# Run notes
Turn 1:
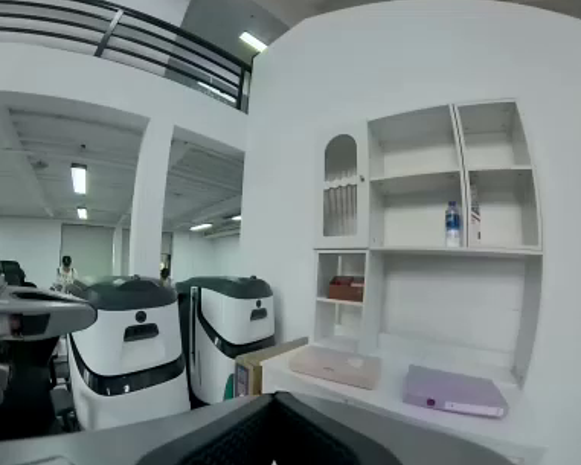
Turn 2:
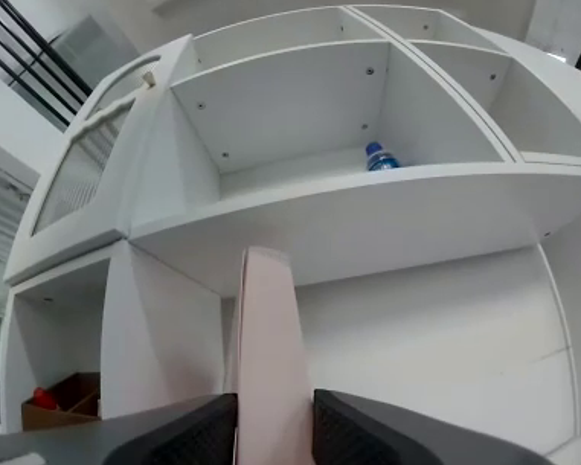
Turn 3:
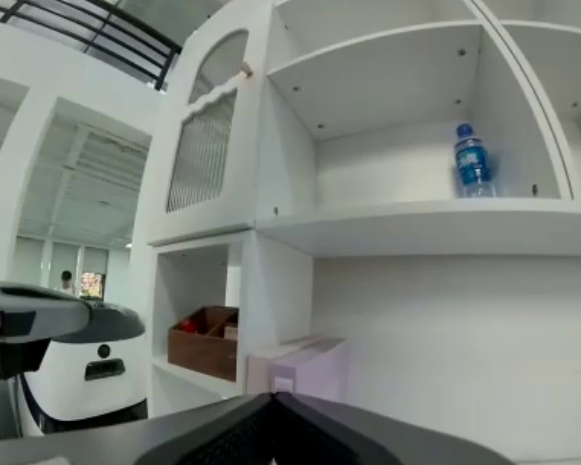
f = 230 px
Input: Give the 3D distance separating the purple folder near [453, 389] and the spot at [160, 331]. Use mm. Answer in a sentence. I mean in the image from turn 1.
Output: In the real scene, the purple folder near [453, 389] and the spot at [160, 331] are separated by 1186 mm, point to point.
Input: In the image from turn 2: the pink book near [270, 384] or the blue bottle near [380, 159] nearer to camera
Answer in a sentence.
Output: Measured from the camera, the closer of the pink book near [270, 384] and the blue bottle near [380, 159] is the pink book.
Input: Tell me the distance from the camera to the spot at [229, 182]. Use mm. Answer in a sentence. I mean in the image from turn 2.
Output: From the look of it, the spot at [229, 182] is 544 mm from the camera.
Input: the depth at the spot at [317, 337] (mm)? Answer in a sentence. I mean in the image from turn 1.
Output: The spot at [317, 337] sits 1119 mm from the camera.
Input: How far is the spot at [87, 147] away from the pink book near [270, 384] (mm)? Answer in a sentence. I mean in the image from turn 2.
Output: The pink book near [270, 384] lies at a distance from the spot at [87, 147] of about 473 mm.
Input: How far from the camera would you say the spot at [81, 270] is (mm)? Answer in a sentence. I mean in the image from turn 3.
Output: The spot at [81, 270] lies at roughly 3723 mm from the camera.
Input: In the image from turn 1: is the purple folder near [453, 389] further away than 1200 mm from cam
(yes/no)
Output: No
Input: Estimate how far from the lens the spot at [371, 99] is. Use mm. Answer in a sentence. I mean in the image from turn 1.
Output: The z-distance from the camera to the spot at [371, 99] is 1379 mm.
